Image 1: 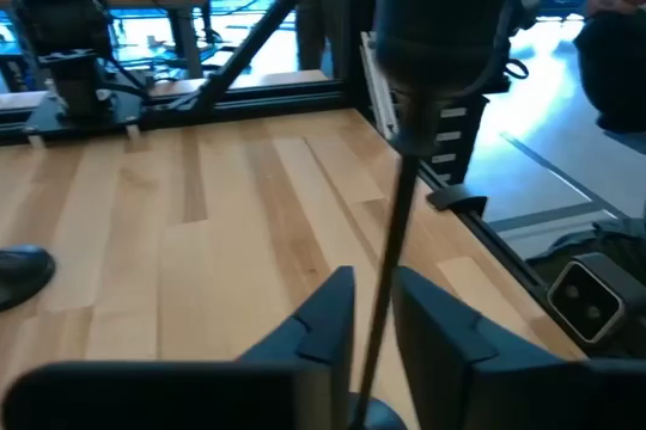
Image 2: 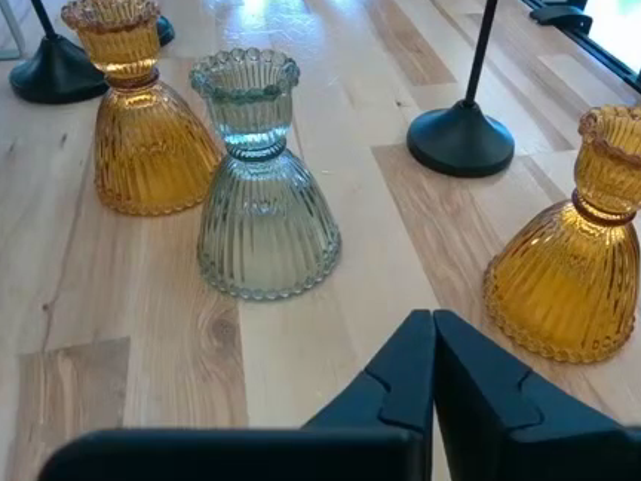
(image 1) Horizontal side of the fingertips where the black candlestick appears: left
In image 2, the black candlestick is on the left.
